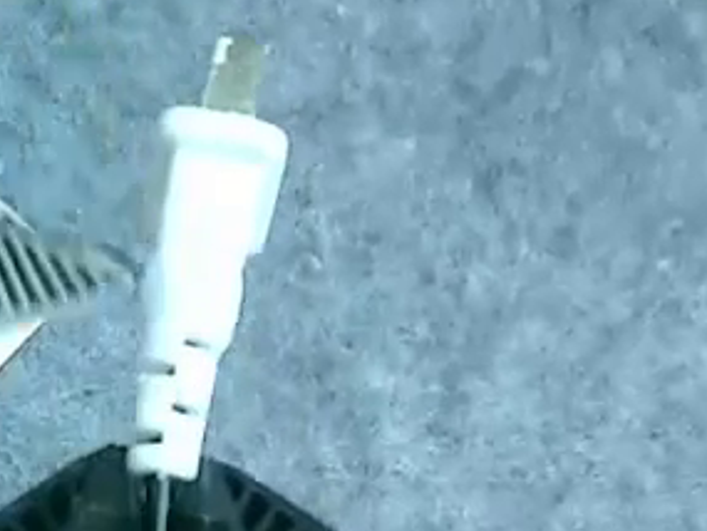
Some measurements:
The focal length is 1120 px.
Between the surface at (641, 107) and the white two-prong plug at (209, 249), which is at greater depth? Of the pair the surface at (641, 107) and the white two-prong plug at (209, 249), the one farther out is the surface at (641, 107).
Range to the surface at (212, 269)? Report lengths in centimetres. The surface at (212, 269) lies at roughly 12.3 centimetres from the camera.
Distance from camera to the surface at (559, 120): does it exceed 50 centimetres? no
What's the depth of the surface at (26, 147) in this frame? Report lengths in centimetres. The surface at (26, 147) has a depth from the camera of 20.9 centimetres.
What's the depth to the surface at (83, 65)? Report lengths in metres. The distance between the lens and the surface at (83, 65) is 0.209 metres.
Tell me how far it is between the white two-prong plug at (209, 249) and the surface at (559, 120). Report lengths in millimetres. In the real scene, the white two-prong plug at (209, 249) and the surface at (559, 120) are separated by 119 millimetres, point to point.
